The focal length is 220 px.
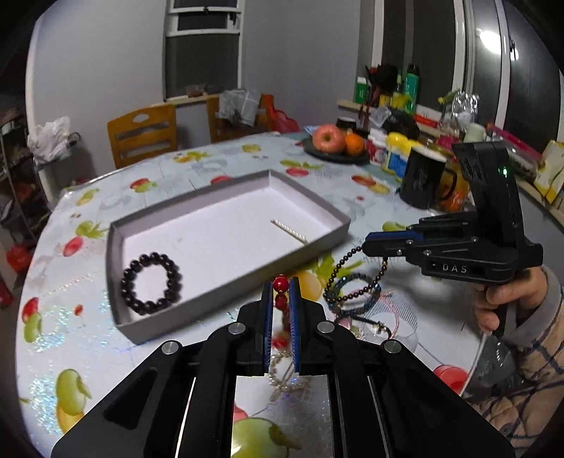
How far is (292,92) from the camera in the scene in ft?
4.301

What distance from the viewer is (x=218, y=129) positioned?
45.29 inches

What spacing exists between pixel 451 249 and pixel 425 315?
111 mm

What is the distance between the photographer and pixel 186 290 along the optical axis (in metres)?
0.216

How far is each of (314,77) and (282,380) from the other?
1468 millimetres

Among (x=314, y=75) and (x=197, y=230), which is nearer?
(x=197, y=230)

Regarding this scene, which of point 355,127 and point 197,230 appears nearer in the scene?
point 197,230

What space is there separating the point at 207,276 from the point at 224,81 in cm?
146.2

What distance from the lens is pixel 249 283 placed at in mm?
209

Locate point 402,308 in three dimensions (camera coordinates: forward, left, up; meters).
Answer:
(0.208, -0.136, -0.085)

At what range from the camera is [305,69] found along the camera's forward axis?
112.2cm

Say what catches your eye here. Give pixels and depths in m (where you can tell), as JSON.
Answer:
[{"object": "short pearl strand", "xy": [289, 230]}, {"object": "grey tray", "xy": [318, 245], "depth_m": 0.254}, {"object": "fruit-print tablecloth", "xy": [70, 338]}, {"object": "red bead strand", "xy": [281, 284]}, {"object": "black bead bracelet", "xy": [151, 283]}, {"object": "dark bead bracelet", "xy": [343, 260]}]

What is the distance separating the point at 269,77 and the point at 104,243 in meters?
1.485

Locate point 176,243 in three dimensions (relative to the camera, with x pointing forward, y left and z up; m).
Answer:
(0.274, 0.146, -0.015)

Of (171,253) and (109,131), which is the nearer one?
(171,253)

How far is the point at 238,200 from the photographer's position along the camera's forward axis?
0.366 meters

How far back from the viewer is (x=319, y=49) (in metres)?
0.961

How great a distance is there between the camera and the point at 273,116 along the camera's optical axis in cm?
120.7
